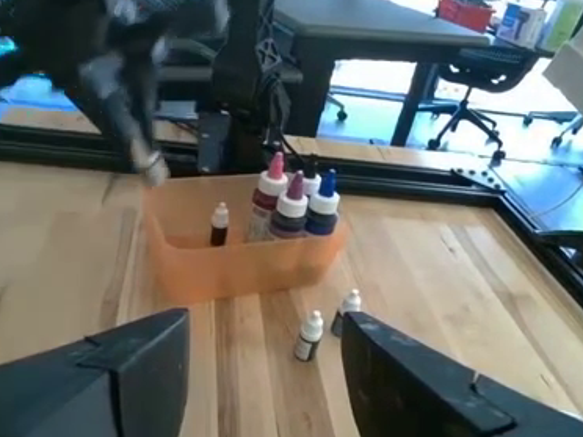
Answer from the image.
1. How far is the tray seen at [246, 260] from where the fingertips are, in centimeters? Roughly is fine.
The gap from the gripper tips to the tray seen at [246, 260] is around 35cm.
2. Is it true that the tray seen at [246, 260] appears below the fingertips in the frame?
No.
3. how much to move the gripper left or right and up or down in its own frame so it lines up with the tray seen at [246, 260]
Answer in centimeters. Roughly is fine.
To center the tray seen at [246, 260] on the tool axis, the gripper moves 1cm to the right and 12cm down.
